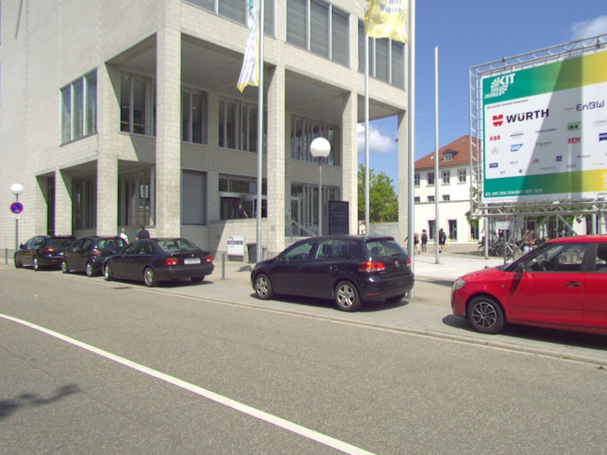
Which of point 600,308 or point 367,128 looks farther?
point 367,128

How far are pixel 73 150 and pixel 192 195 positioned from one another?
6147mm

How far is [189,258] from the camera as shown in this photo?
14.0 m

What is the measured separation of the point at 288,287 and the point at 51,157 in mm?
21395

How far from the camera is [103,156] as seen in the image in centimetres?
2195

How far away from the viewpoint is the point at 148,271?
14.2 meters

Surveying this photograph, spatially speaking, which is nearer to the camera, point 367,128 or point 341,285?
point 341,285

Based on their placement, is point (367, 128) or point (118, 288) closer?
point (118, 288)

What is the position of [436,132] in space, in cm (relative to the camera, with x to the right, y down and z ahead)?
(629, -438, 2229)

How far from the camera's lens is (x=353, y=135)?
84.8 feet

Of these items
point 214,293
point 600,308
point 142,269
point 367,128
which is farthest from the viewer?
point 367,128

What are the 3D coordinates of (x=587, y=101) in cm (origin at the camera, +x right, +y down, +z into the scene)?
(593, -257, 972)

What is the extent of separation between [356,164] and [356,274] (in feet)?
57.3

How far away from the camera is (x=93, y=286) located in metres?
15.4

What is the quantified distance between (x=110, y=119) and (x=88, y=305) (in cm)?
1367

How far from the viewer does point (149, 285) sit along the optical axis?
46.7 ft

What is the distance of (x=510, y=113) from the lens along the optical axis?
426 inches

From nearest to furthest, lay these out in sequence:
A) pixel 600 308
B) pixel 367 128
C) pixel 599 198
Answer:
pixel 600 308 < pixel 599 198 < pixel 367 128

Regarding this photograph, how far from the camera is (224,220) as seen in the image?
28.9 meters

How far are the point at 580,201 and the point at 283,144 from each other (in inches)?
571

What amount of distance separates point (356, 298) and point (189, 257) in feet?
21.6

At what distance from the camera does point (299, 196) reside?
31597 millimetres

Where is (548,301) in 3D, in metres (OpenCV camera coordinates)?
(3.44, 1.01, 6.59)
